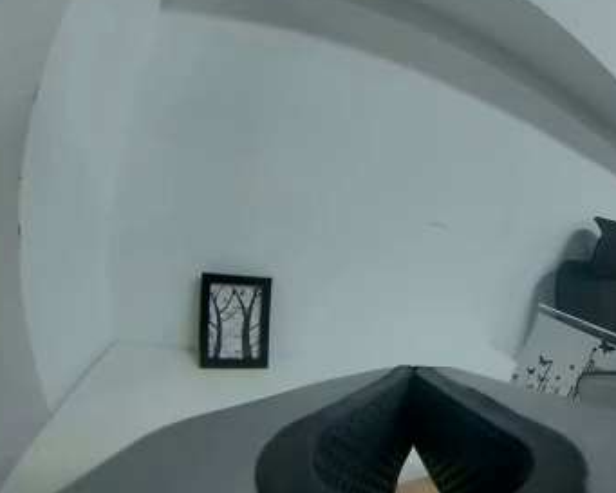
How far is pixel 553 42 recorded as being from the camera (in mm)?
315

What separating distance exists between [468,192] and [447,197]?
56 millimetres

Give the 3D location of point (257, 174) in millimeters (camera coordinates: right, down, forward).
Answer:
(-84, -115, 452)

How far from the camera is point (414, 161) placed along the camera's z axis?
464mm

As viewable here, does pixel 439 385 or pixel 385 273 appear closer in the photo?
pixel 439 385

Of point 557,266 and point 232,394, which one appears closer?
point 232,394

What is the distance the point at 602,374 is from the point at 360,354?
0.442 meters

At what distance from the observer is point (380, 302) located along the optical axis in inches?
19.88

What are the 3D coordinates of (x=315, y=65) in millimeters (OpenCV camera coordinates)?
(-6, -304, 423)

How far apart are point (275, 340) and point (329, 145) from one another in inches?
13.86

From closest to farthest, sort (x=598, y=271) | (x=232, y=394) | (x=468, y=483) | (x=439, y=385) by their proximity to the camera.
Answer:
(x=468, y=483) → (x=439, y=385) → (x=232, y=394) → (x=598, y=271)

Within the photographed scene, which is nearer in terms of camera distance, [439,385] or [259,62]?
[439,385]

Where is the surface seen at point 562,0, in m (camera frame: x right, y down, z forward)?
(0.442, -0.499, 0.254)

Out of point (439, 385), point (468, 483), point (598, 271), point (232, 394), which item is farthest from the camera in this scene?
point (598, 271)

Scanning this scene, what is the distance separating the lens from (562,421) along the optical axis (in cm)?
4.0

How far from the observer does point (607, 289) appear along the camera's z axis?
44.2cm

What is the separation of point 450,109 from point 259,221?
41.8cm

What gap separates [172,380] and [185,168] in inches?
12.53

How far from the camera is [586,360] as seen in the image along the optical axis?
4.74 inches

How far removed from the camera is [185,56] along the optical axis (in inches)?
16.07

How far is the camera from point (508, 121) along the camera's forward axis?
1.500 ft

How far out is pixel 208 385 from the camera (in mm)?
410

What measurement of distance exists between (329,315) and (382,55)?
488 millimetres
